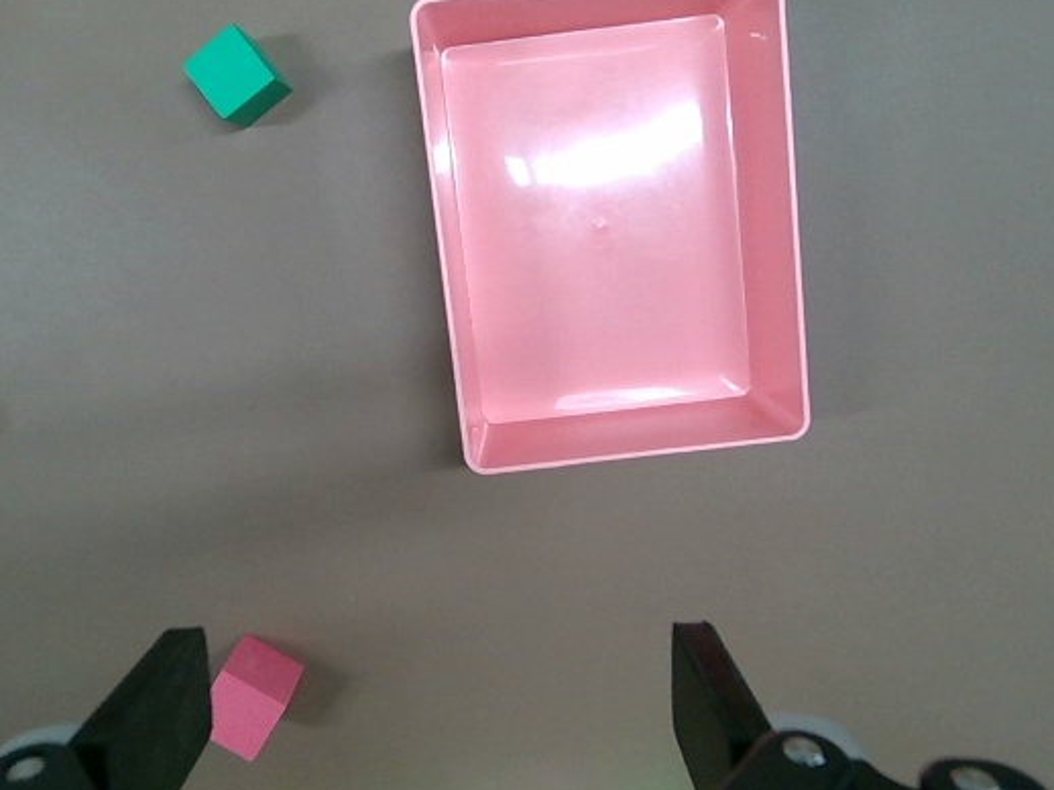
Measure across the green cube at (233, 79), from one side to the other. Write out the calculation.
True span ≈ 5.2 cm
Edge pixels: (209, 101), (263, 55)
Apparent span = √((263 - 209)² + (101 - 55)²) = 71 px
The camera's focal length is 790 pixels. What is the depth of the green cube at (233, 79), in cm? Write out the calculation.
Depth = focal length × true span / apparent span = 790 × 5.2 / 71 = 57.9 cm
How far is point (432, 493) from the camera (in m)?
0.662
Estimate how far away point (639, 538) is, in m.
0.665
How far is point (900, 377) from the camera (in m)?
0.638
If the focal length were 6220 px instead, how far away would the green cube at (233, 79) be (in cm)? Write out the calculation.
Depth = focal length × true span / apparent span = 6220 × 5.2 / 71 = 455.5 cm
